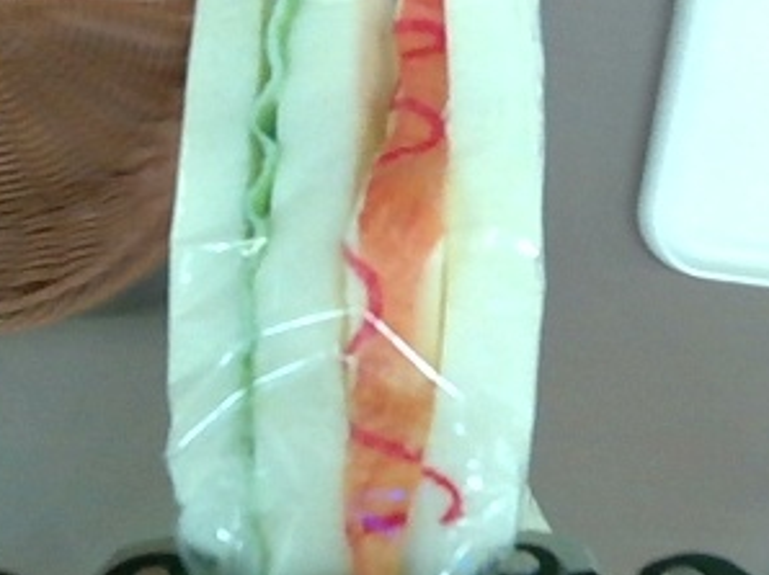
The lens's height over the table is 0.443 meters.
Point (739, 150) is 0.000 meters above the table.
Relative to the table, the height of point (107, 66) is 0.017 meters.
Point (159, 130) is 0.019 meters above the table.
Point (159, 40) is 0.017 meters above the table.
